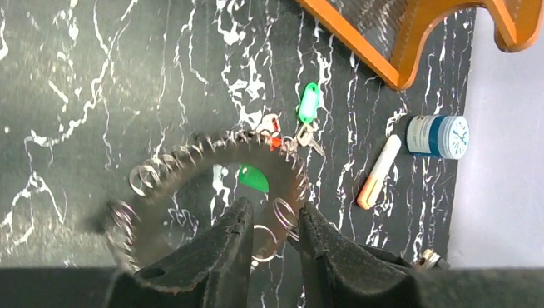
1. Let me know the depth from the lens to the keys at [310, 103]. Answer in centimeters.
approx. 41.3 cm
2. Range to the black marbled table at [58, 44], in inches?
approx. 10.2 in
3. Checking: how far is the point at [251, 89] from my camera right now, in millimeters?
approx. 364 mm
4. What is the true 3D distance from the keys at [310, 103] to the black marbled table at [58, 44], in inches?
approx. 9.8 in
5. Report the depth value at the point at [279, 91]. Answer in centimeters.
approx. 38.8 cm
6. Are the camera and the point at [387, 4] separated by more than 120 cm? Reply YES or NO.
NO
